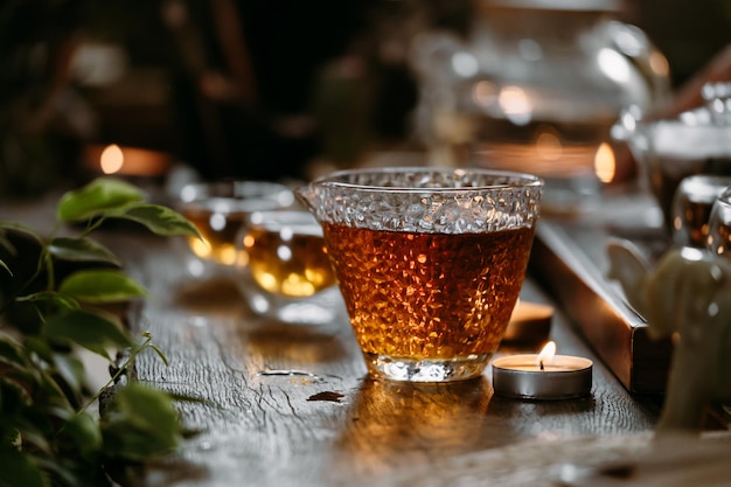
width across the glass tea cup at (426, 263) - 8.3 centimetres.
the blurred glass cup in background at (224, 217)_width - 5.9 centimetres.
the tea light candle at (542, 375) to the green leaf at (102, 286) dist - 16.7 centimetres.
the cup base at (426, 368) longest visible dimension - 4.6 centimetres.
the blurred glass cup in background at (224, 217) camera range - 88.7 centimetres.
